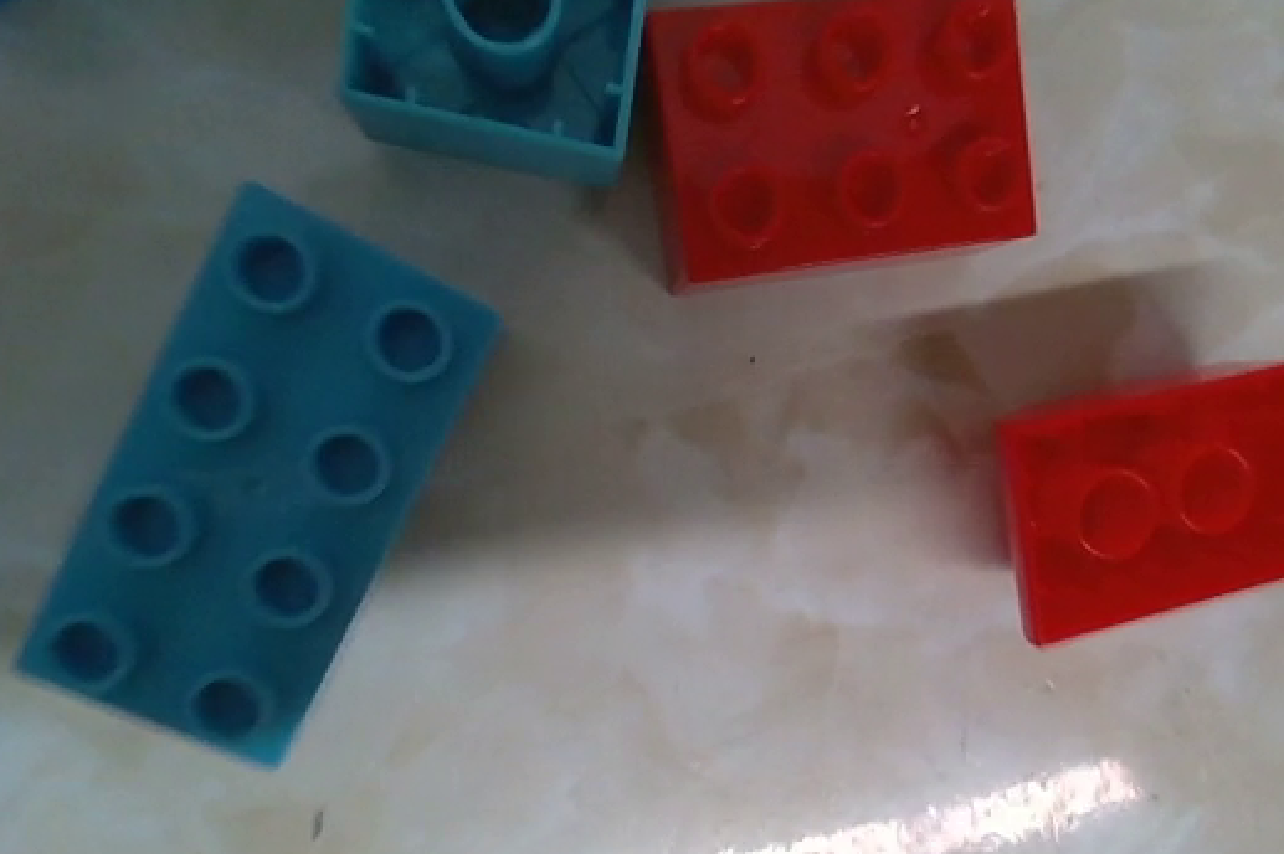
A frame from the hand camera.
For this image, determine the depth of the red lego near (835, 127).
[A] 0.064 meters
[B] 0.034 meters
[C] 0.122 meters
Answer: C
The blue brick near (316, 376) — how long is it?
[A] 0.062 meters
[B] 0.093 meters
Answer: A
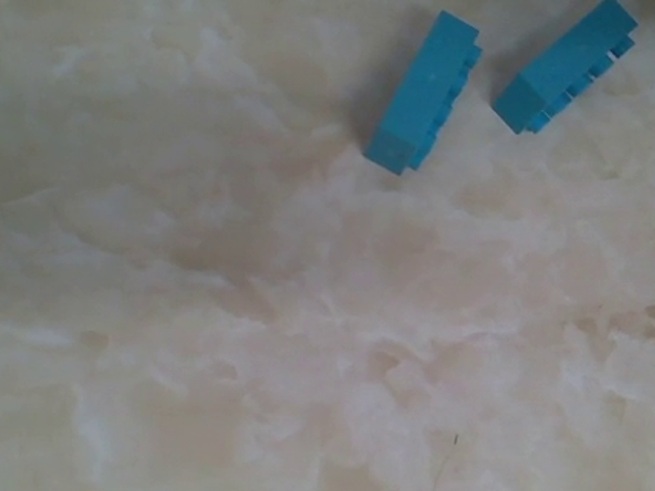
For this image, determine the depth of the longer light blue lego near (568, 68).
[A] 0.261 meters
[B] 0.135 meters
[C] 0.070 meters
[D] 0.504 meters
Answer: A
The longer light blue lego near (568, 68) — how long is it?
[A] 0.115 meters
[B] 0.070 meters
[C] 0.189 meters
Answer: B
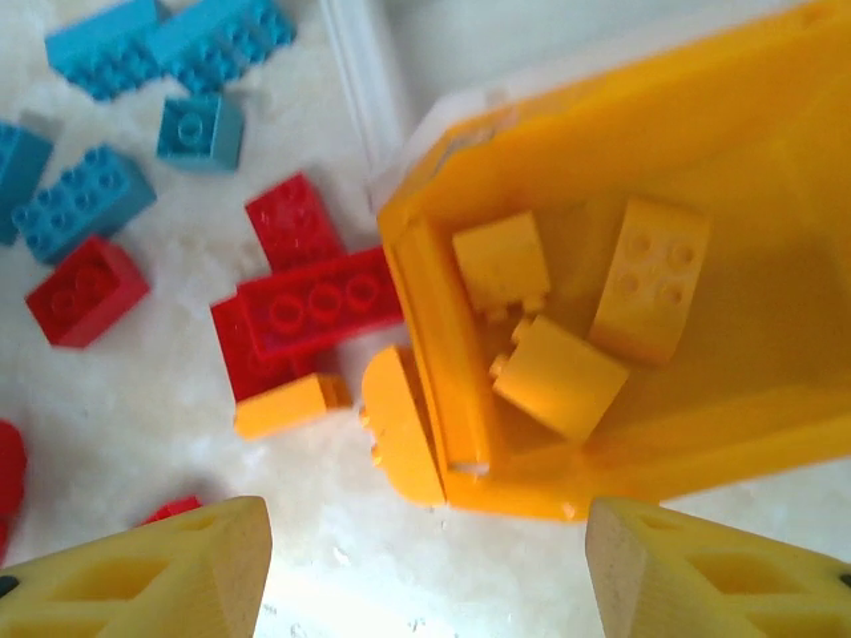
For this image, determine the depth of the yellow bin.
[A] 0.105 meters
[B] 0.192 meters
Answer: B
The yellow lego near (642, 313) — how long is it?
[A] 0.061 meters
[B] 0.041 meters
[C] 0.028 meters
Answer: A
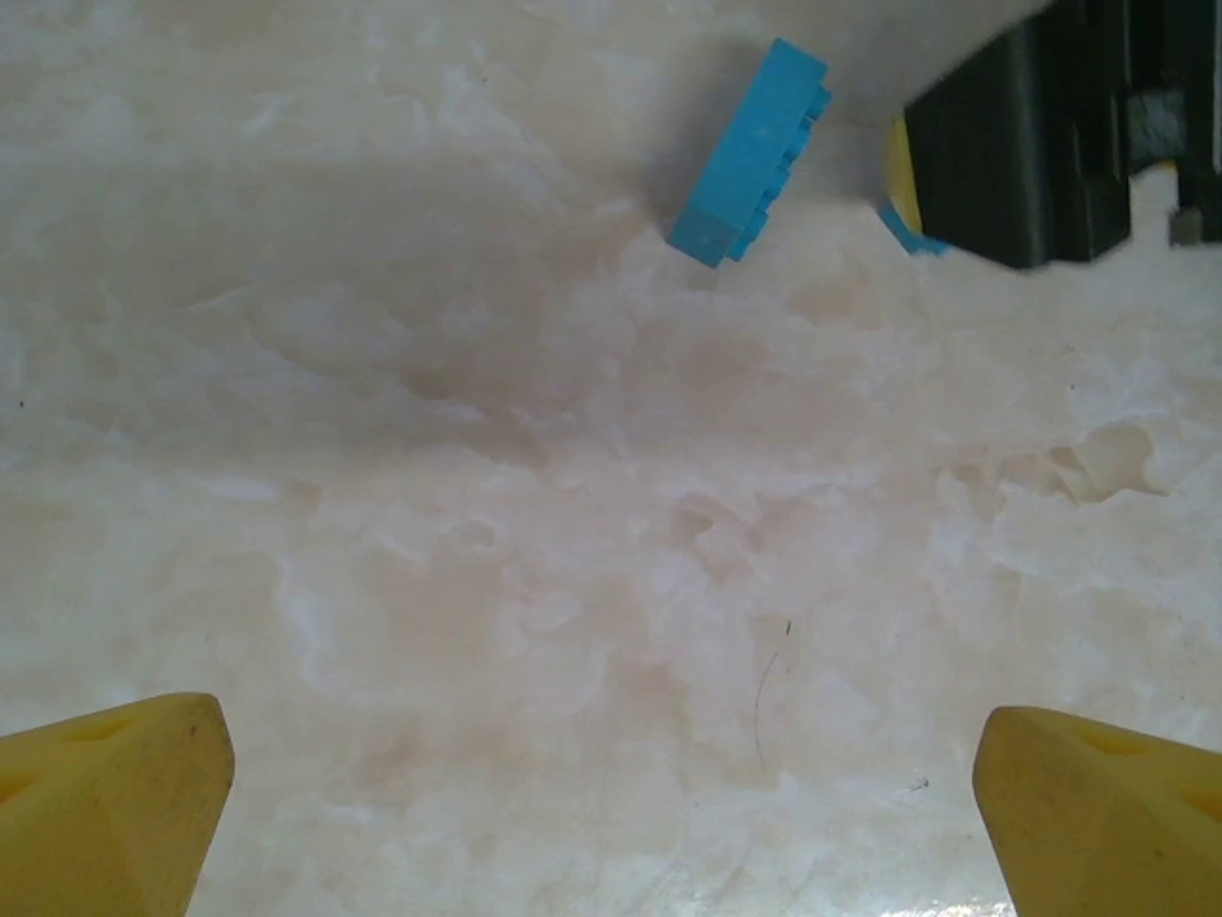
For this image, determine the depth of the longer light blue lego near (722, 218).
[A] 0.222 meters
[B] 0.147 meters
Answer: A
